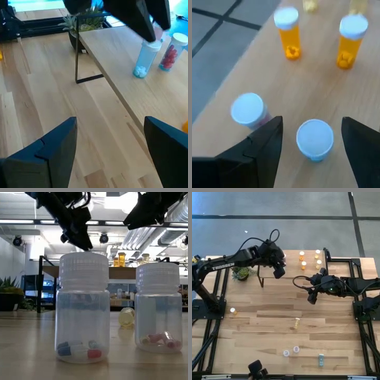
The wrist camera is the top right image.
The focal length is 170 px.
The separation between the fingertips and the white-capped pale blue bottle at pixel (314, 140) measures 14mm.
